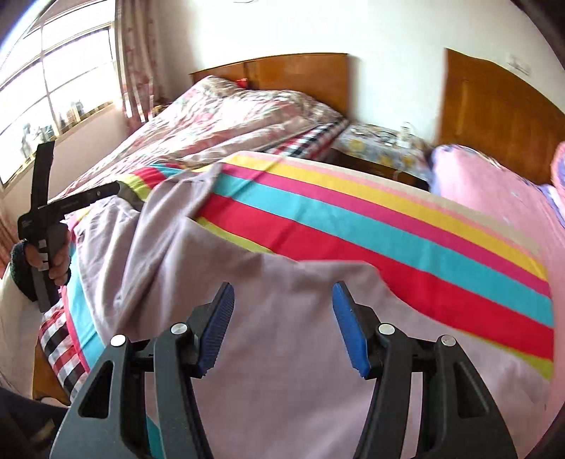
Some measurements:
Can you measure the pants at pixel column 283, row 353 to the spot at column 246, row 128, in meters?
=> 1.094 meters
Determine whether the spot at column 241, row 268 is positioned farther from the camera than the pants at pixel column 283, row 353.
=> Yep
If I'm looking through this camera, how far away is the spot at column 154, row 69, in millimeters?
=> 1500 millimeters
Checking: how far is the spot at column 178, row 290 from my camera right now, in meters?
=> 0.244 meters
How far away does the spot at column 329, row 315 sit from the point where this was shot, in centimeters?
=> 21.9 centimeters
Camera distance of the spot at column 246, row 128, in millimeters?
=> 1032 millimeters
